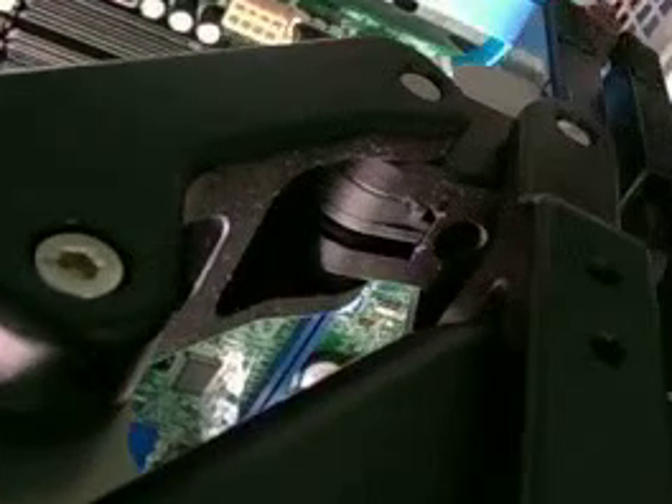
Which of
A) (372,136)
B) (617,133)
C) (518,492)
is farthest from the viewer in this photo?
(617,133)

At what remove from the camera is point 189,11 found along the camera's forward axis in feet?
1.05

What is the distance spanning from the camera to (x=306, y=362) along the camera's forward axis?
43.8 cm

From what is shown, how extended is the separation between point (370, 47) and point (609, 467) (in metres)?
0.06

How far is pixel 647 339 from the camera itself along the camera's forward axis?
8.6cm

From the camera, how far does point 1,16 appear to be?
31.4 cm

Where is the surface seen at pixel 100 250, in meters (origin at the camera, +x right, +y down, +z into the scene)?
(-0.016, 0.000, 0.077)

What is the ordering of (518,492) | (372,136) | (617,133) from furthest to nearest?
(617,133), (372,136), (518,492)

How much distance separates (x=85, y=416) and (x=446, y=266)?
49mm

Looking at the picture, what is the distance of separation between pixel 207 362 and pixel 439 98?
1.110 ft

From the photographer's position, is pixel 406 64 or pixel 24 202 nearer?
pixel 24 202

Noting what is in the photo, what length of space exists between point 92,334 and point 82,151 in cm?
1.9

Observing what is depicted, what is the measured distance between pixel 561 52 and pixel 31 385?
0.10 m

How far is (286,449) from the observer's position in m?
0.07

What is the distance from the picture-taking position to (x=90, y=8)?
32.4 cm

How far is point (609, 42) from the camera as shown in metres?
0.15

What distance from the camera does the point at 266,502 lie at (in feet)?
0.23

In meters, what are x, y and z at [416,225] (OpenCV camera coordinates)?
(0.009, -0.003, 0.112)

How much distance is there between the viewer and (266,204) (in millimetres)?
100

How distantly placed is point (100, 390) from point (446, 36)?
0.28 m

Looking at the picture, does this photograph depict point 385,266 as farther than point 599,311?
Yes

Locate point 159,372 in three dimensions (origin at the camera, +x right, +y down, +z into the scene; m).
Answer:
(-0.070, 0.048, 0.442)
